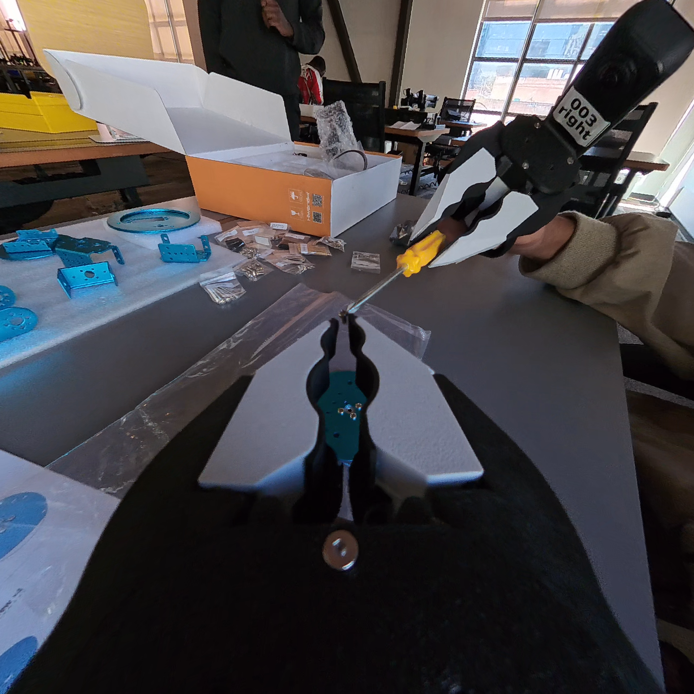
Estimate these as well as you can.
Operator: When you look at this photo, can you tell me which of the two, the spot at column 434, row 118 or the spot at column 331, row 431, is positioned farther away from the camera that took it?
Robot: spot at column 434, row 118
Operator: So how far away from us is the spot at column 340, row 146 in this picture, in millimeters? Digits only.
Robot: 593
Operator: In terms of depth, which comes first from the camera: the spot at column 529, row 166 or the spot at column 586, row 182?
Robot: spot at column 529, row 166
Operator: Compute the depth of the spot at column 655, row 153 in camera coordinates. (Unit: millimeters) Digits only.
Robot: 3812
